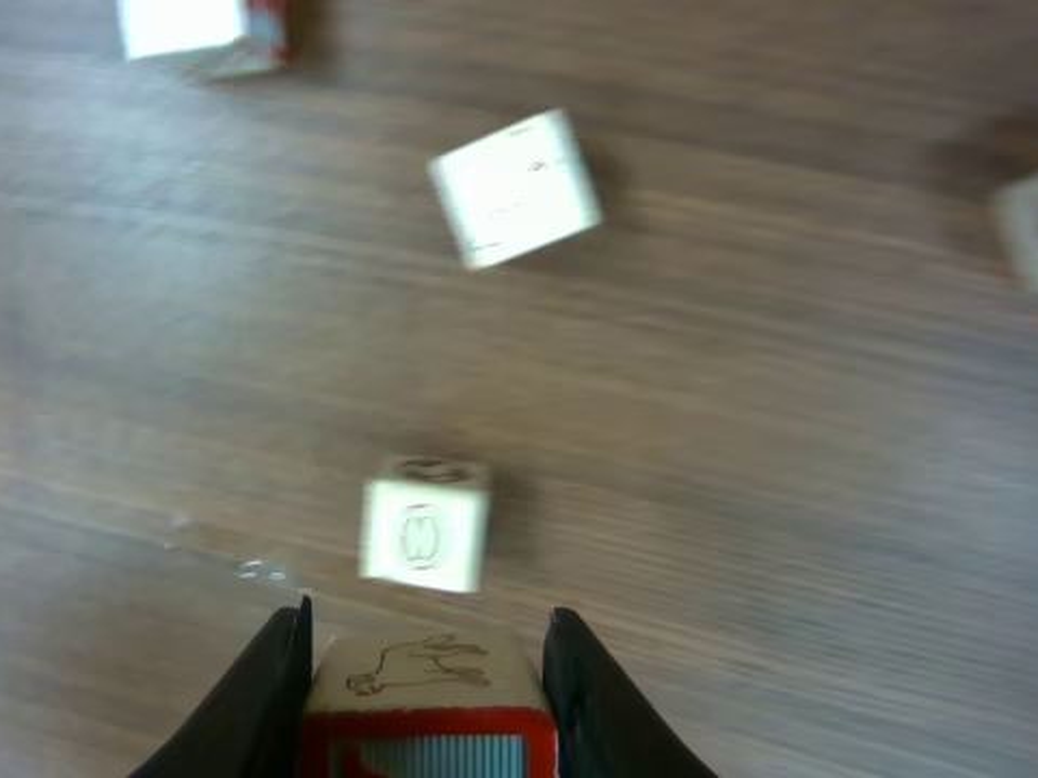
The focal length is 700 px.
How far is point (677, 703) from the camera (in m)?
0.226
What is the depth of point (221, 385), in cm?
22.8
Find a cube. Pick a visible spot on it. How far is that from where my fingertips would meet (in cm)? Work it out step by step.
Where the fingertips would meet: at (433, 644), depth ≈ 9.5 cm
Cube: at (515, 191), depth ≈ 17.4 cm
Ahead = object depth - fingertip depth = 17.4 - 9.5 = 7.9 cm
Right of the fingertips ≈ 2.0 cm
Down from the fingertips ≈ -8.3 cm
Distance = sqrt(ahead^2 + right^2 + down^2) = sqrt(7.9^2 + 2.0^2 + (-8.3)^2) = 11.6 cm
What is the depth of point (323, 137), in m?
0.208
